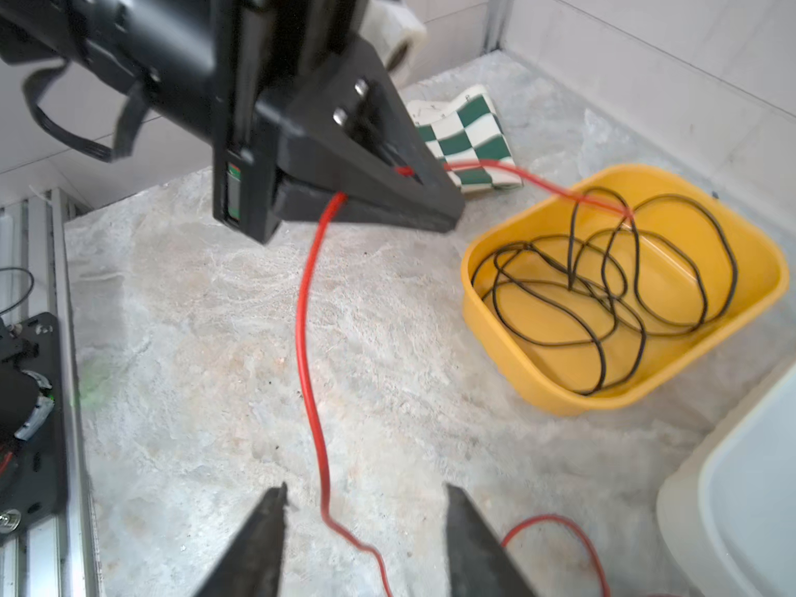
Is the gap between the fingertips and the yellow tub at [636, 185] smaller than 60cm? yep
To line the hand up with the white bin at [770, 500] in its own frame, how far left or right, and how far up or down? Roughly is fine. right by 31cm, down by 15cm
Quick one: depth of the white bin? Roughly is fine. around 26cm
